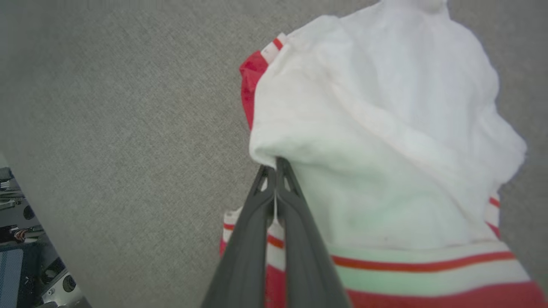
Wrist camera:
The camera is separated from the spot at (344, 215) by 0.115 m.
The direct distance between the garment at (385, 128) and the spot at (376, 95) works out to 0.022 m.
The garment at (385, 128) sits 0.119 m from the camera.
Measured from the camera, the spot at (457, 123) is 0.123 m away.
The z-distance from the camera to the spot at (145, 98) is 0.142 m.
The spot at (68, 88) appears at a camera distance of 0.151 m.
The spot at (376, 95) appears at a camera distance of 0.127 m.
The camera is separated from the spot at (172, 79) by 0.141 m.
